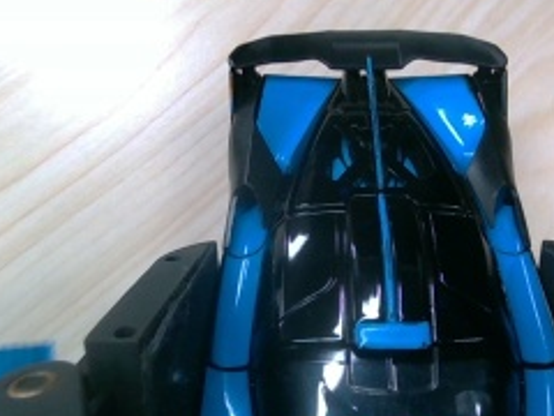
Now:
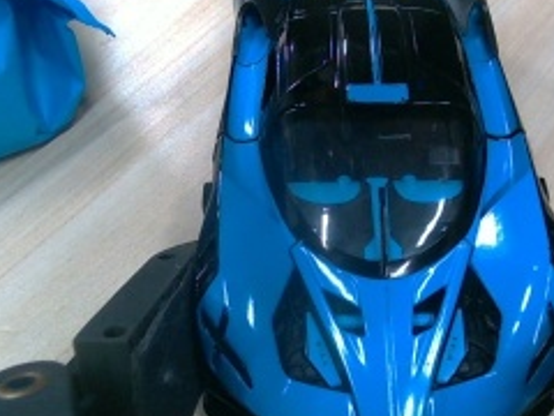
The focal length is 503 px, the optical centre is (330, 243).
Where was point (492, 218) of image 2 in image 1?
moved
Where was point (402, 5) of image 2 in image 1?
moved
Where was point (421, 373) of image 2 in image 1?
out of view
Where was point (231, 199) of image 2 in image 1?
moved
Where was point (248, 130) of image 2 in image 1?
moved
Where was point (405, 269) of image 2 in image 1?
out of view
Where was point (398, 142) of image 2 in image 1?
moved
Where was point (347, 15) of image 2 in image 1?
moved
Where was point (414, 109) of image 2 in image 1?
moved
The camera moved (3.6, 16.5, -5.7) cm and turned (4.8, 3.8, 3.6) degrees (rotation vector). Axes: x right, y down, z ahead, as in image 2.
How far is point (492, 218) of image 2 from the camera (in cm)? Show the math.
In image 1: it moved, so can't triangulate
Estimated depth ≈ 8.4 cm
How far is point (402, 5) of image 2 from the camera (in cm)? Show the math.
In image 1: it moved, so can't triangulate
Estimated depth ≈ 9.6 cm
